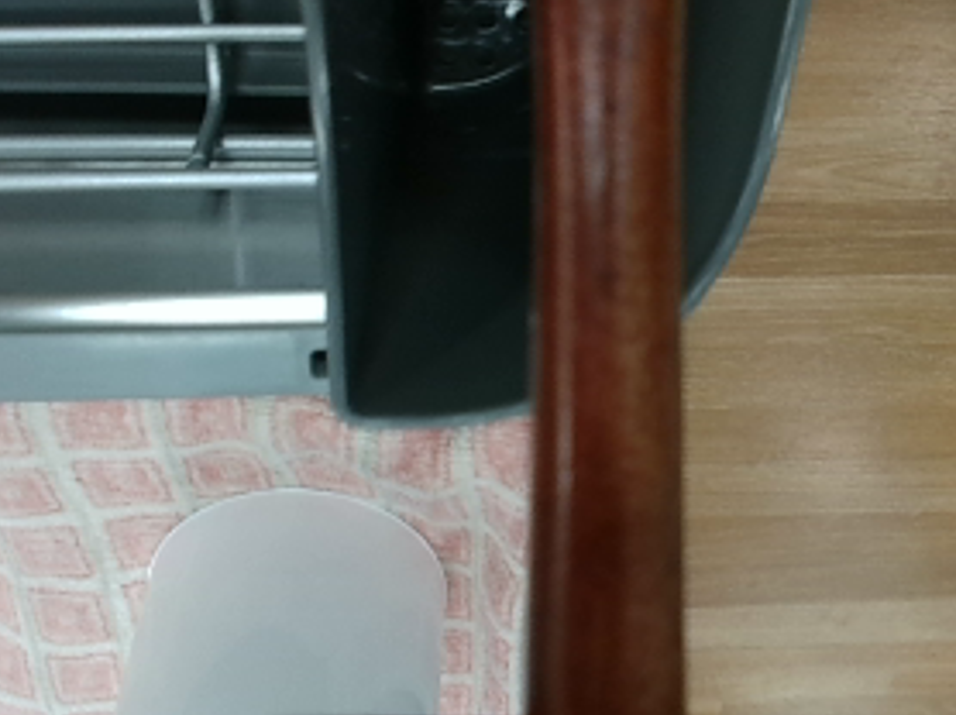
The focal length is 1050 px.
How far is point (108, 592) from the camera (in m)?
0.253
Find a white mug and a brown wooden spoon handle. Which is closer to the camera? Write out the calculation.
White mug: at (290, 627), depth ≈ 21.7 cm
Brown wooden spoon handle: at (596, 369), depth ≈ 7.7 cm
Depths: 7.7 < 21.7
Closer to the camera: brown wooden spoon handle
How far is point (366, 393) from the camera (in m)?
0.153
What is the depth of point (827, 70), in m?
0.288
